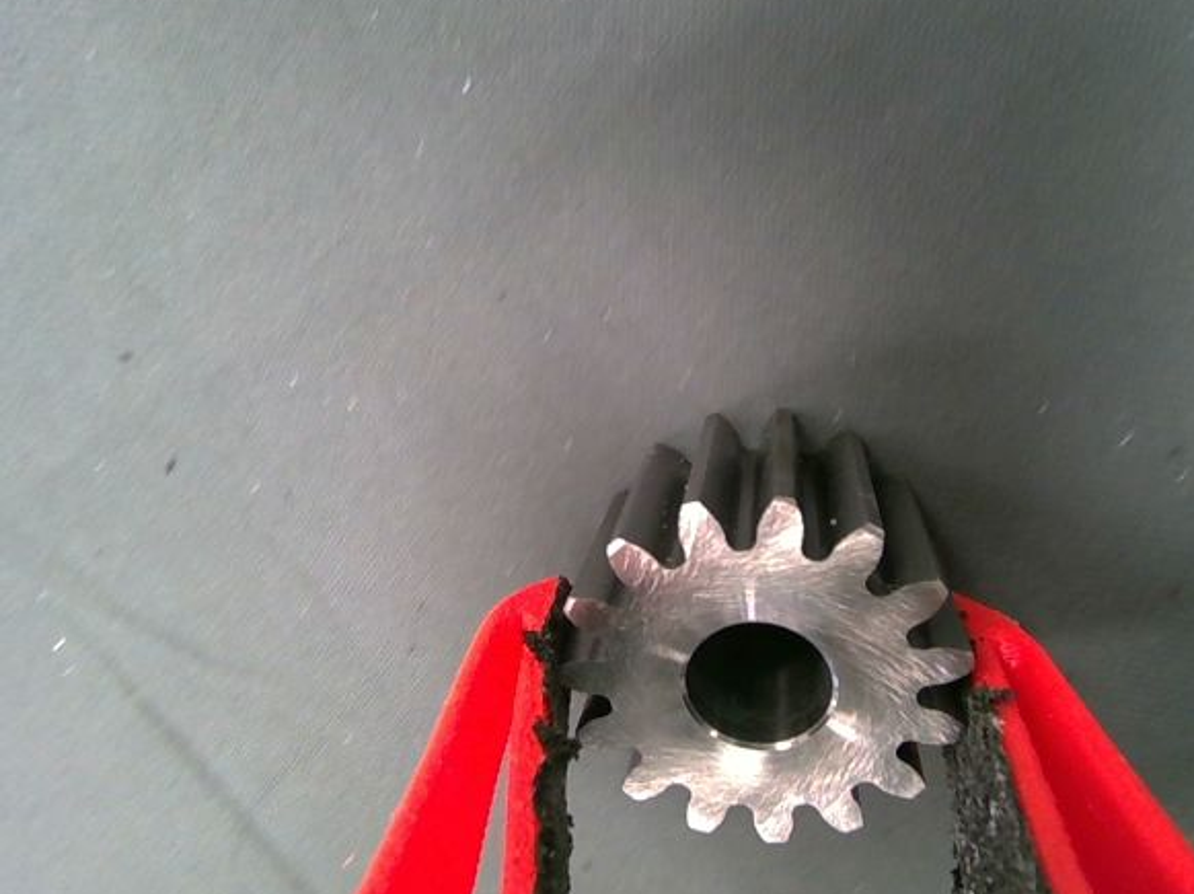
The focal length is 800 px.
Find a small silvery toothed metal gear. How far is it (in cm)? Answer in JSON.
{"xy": [751, 658], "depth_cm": 8.8}
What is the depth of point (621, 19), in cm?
8.2
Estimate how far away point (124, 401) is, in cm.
10.8
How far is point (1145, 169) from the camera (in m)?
0.08
